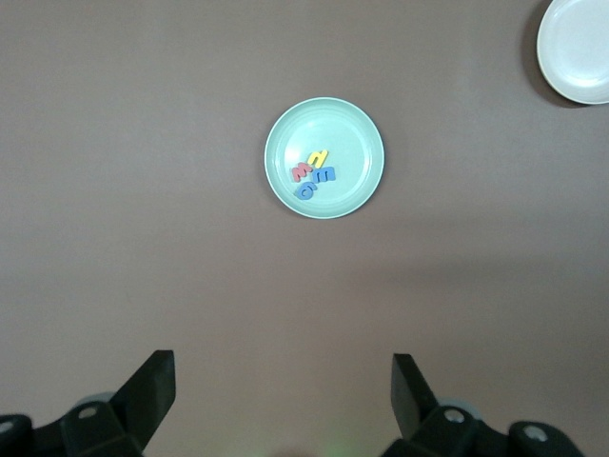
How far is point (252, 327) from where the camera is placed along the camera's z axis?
690mm

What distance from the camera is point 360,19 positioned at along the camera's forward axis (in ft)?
1.994

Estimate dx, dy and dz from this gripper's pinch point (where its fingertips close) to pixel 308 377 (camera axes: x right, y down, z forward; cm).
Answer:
(1.3, 21.4, 53.9)

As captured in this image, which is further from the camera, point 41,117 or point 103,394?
point 103,394

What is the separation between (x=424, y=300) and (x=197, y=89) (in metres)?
0.549

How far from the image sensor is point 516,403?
27.65 inches

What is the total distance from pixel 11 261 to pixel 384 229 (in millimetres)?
690

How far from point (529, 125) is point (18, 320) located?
998mm

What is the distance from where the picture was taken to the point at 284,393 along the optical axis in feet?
2.327

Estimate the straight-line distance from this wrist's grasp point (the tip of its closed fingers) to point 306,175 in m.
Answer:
0.501

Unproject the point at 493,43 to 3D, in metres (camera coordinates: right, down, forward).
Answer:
(0.310, -0.316, 0.609)

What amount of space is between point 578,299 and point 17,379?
1076 mm

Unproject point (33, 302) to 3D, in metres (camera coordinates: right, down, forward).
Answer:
(-0.517, 0.132, 0.691)

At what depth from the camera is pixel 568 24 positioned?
593 mm

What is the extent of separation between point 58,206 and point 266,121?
40.8cm

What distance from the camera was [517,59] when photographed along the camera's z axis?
2.008 feet

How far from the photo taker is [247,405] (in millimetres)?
714

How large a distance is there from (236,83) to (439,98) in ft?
1.134

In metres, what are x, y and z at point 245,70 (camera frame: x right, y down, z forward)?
(-0.104, -0.274, 0.623)

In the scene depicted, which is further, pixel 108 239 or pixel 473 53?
pixel 108 239

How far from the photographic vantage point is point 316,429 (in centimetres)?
71.9

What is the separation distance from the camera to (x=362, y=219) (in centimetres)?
65.6

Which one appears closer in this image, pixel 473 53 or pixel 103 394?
pixel 473 53

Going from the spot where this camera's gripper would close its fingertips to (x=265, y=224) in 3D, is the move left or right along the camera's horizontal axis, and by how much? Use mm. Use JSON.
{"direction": "left", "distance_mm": 64}

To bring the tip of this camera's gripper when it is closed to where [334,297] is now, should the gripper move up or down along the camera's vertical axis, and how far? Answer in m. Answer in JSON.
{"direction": "down", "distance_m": 0.057}
